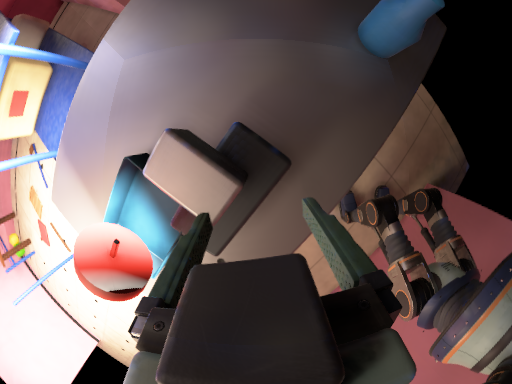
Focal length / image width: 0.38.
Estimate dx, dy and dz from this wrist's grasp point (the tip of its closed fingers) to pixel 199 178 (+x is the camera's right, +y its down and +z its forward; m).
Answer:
(-0.054, -0.032, 0.014)

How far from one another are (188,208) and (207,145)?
0.250ft

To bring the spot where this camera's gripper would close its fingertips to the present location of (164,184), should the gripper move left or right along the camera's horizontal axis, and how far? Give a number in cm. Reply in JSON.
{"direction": "left", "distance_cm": 9.4}

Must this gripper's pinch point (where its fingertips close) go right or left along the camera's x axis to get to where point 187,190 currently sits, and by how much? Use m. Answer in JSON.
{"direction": "left", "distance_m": 0.068}

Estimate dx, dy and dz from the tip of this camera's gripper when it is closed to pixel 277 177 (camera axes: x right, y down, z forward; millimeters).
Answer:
(26, -37, 71)

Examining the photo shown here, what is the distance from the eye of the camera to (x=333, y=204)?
305 mm

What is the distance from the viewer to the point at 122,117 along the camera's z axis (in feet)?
0.929

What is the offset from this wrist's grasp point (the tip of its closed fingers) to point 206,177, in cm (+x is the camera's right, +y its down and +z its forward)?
(-4.7, -3.3, 1.3)

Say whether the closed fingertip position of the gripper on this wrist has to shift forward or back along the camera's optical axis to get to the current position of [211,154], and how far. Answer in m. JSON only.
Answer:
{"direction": "forward", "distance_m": 0.027}

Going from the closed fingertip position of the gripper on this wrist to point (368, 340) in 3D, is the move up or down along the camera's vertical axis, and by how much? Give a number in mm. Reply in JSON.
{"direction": "down", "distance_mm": 21}

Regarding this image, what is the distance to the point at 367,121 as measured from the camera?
0.264 metres

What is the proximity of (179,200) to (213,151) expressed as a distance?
6.6cm

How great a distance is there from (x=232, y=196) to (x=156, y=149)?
0.300 ft

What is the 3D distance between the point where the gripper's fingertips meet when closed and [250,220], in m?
0.156

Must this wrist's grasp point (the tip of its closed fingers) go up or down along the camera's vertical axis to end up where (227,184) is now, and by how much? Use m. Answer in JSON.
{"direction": "up", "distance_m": 0.026}

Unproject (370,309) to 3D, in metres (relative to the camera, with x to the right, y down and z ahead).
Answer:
(0.035, 0.036, 0.045)

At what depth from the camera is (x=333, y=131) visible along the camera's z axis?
0.897 feet

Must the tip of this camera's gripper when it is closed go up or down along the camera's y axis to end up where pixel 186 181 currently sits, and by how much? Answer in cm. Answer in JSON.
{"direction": "up", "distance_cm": 2.9}

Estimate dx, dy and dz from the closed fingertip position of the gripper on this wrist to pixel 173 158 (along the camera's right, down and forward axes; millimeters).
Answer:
(-81, -52, 10)

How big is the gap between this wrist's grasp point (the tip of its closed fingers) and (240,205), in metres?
0.085
